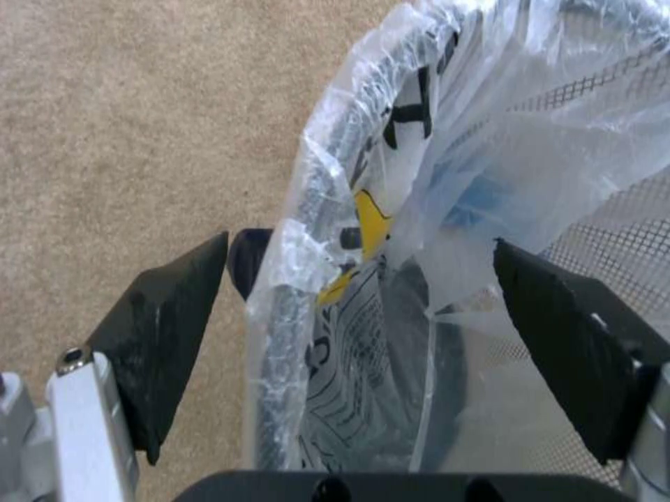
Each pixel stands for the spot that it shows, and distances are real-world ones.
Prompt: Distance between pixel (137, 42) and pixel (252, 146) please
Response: 0.150 meters.

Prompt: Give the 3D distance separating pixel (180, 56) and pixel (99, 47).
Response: 0.081 meters.

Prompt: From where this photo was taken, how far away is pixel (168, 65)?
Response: 0.367 meters.

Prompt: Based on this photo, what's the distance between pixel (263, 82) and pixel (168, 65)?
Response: 0.102 meters.

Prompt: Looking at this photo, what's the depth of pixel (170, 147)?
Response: 0.354 meters.

